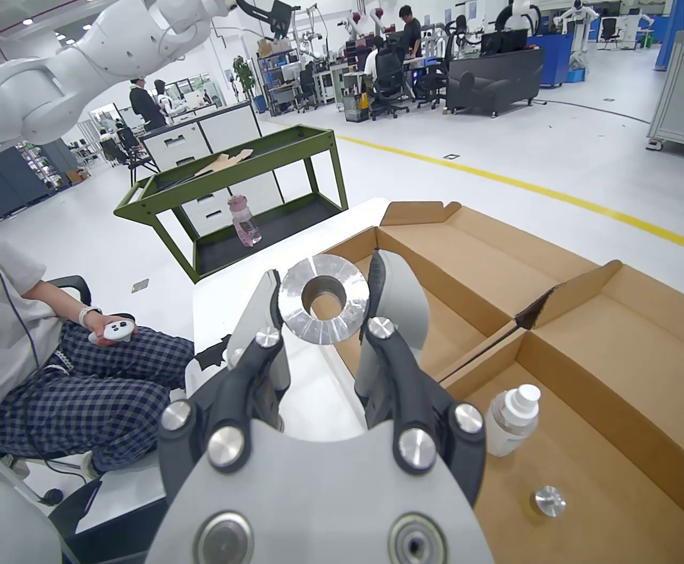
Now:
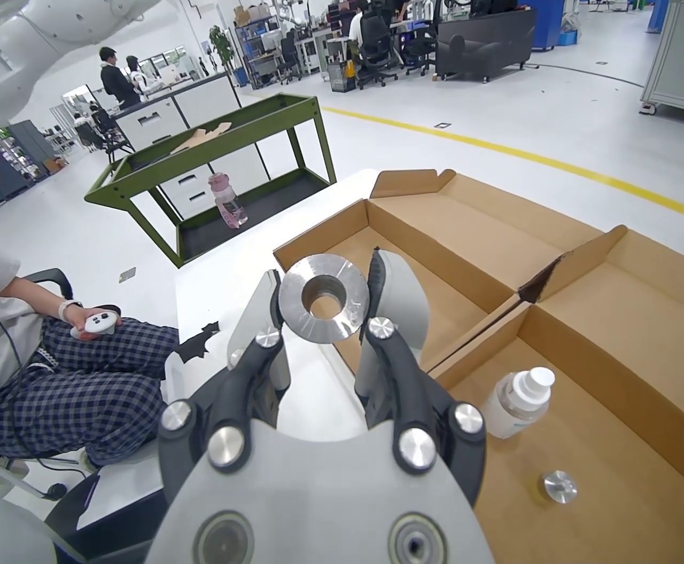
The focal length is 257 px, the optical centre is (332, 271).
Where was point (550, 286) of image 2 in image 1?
[545, 314]
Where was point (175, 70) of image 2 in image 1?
[199, 95]
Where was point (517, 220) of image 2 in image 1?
[518, 251]
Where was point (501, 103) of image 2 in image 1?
[508, 137]
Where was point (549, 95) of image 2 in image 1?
[555, 130]
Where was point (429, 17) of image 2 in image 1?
[441, 54]
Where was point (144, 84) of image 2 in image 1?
[170, 107]
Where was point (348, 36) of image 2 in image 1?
[363, 71]
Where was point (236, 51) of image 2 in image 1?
[257, 80]
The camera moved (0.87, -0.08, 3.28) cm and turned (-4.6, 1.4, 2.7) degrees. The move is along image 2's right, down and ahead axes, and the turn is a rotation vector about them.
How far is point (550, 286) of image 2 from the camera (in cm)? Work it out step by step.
Same point in image 1: (545, 314)
Lens distortion: too large to triangulate
Depth ≈ 27.4 cm
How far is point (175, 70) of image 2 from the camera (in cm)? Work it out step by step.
Same point in image 1: (199, 95)
Lens distortion: too large to triangulate
Depth ≈ 454.4 cm
